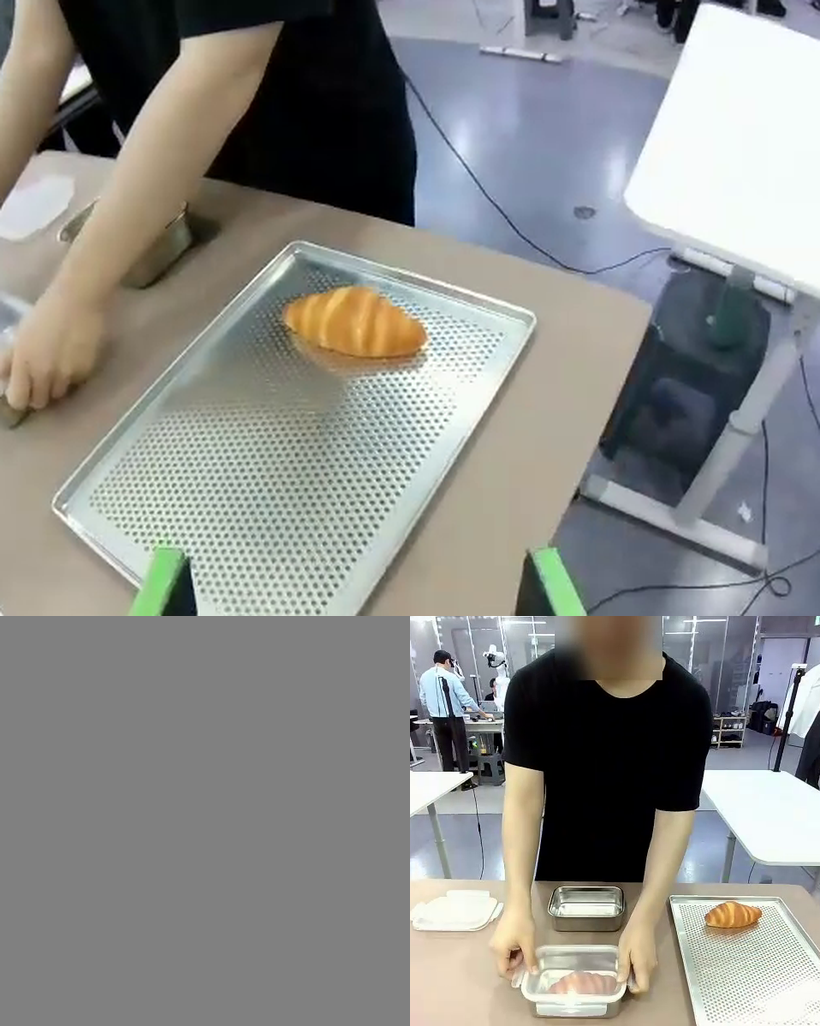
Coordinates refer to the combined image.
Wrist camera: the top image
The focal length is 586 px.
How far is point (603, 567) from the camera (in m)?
1.233
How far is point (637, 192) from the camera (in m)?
0.658
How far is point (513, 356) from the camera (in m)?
0.532
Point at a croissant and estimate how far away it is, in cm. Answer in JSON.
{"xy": [353, 321], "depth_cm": 53.5}
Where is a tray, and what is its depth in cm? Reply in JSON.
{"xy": [256, 514], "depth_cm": 47.9}
